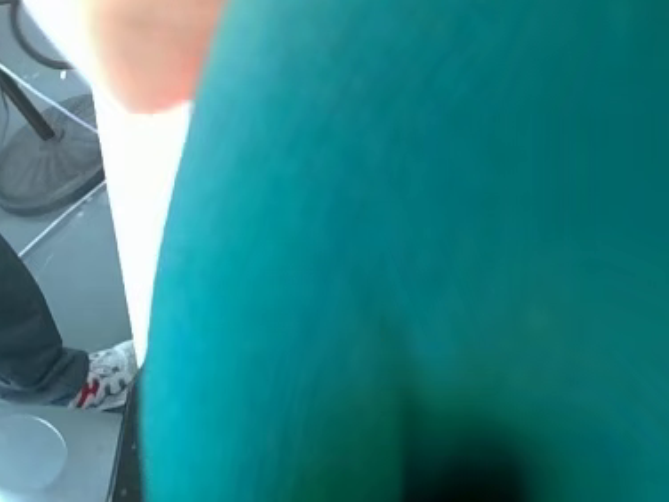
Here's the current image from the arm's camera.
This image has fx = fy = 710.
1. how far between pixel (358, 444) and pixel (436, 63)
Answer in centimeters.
3.8
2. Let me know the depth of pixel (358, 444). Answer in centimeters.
7.3
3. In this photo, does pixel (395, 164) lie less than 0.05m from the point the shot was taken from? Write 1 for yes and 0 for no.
0
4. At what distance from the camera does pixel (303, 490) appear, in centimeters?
6.7
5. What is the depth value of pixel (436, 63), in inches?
2.5
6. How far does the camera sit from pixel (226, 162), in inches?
2.7
